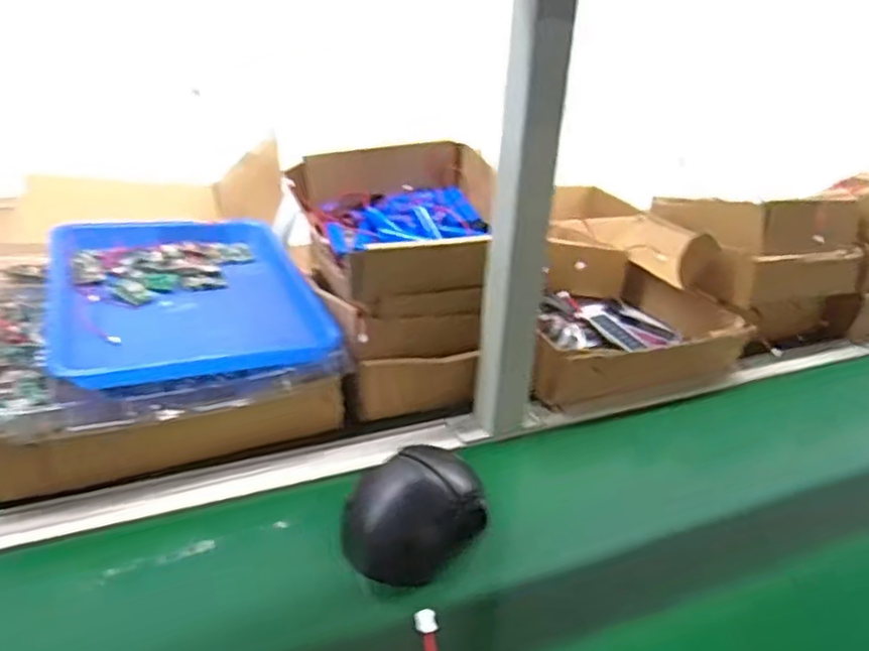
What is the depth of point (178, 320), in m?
0.689
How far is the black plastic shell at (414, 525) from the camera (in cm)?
53.8
